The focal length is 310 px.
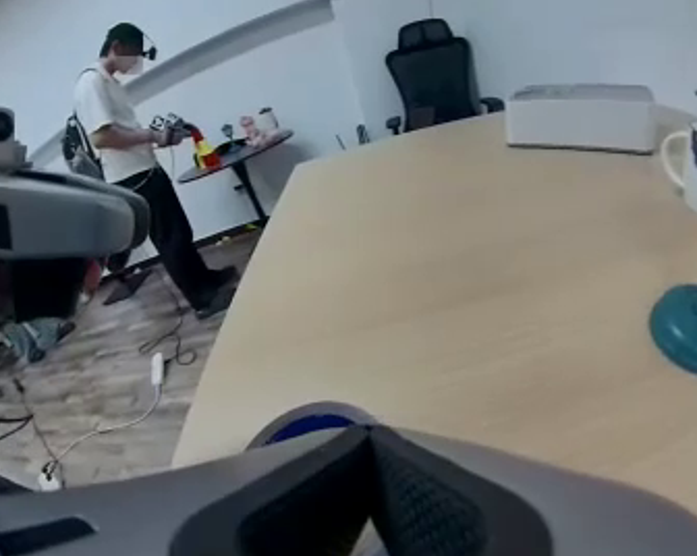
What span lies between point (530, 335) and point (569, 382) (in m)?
0.05

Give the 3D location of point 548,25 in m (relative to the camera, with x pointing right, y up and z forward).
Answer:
(0.751, 0.967, 0.853)

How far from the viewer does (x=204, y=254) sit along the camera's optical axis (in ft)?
8.57

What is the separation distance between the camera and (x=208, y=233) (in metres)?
2.67

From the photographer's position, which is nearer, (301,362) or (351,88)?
(301,362)

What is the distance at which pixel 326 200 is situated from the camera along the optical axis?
553 mm

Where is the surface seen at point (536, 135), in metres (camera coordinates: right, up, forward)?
(0.329, 0.252, 0.467)

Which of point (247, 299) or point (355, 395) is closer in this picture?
point (355, 395)

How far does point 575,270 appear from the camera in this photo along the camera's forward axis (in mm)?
238

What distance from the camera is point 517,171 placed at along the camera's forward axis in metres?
0.43

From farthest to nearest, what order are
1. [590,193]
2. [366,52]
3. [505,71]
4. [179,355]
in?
[366,52] > [179,355] > [505,71] > [590,193]

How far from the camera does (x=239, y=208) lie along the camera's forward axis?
2544 mm

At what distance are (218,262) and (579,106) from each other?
7.966 feet

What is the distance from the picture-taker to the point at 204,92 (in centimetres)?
199.7

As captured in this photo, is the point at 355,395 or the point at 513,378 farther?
the point at 355,395

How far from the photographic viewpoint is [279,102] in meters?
2.06

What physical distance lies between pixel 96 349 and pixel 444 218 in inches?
103.10

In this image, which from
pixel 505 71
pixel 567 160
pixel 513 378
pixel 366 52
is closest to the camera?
pixel 513 378

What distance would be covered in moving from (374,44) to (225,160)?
124.5 centimetres

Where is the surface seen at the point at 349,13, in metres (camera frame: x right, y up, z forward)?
(-0.015, 1.724, 1.668)

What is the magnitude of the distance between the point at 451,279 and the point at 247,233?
257.8cm

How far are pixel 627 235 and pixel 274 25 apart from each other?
2.38 meters

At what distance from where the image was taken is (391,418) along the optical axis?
0.641ft
